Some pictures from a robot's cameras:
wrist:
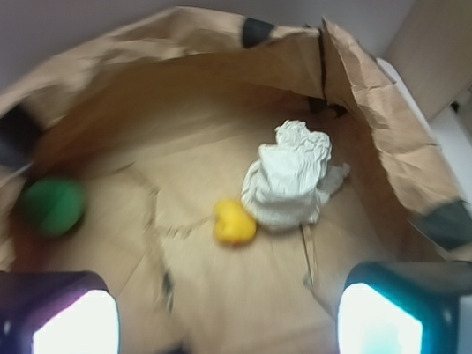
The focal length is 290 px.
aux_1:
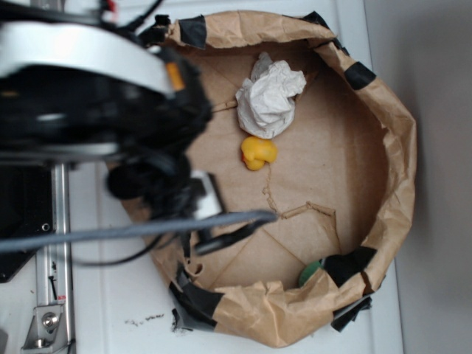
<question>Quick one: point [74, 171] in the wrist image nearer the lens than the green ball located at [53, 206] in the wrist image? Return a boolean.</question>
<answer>False</answer>
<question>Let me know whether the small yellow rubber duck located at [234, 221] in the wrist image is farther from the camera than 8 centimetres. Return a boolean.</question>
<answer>True</answer>
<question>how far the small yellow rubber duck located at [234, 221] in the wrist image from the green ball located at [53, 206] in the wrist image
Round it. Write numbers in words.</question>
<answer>Eleven centimetres.</answer>
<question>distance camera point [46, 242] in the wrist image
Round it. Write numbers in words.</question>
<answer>Eighteen centimetres.</answer>
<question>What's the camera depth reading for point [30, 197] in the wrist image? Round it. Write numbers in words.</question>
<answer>Seventeen centimetres.</answer>
